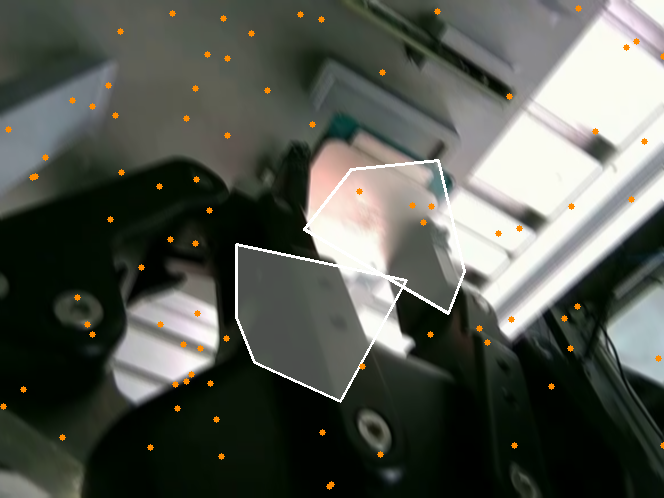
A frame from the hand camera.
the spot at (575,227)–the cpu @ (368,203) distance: 12.0 cm
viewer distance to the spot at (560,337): 103.3 cm
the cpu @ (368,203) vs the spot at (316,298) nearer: the spot at (316,298)
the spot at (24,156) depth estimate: 13.4 cm
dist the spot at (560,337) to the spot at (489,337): 106.1 cm
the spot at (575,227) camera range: 20.9 cm
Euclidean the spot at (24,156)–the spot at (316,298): 11.1 cm
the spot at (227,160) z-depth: 18.6 cm
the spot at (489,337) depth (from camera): 10.6 cm
